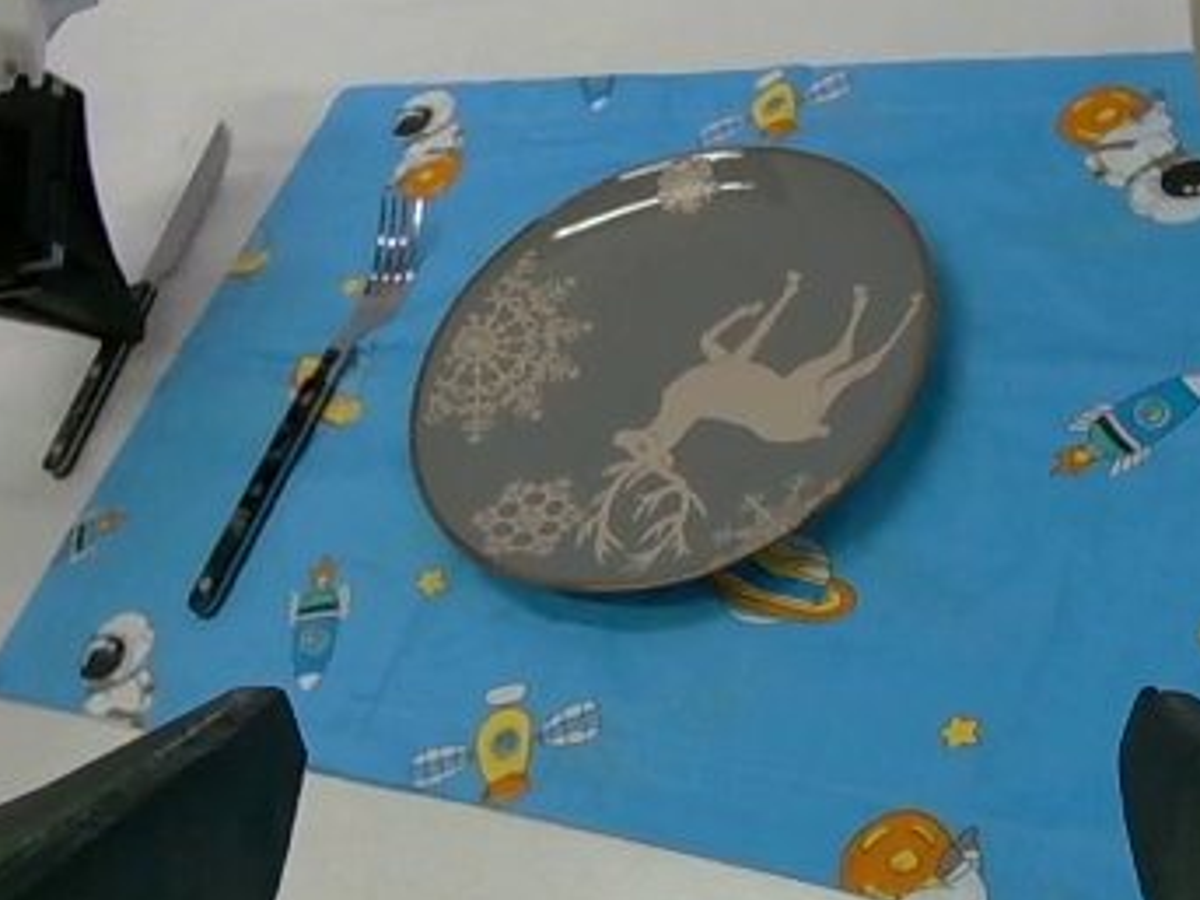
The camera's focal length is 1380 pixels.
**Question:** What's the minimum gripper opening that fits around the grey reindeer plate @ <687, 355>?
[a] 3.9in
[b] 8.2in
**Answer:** b

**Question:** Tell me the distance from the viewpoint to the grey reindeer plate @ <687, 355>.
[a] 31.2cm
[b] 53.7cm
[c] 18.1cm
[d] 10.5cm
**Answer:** b

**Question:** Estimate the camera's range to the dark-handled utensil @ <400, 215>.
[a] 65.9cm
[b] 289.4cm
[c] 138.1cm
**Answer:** a

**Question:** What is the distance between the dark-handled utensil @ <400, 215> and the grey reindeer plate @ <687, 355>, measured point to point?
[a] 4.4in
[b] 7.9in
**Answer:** b

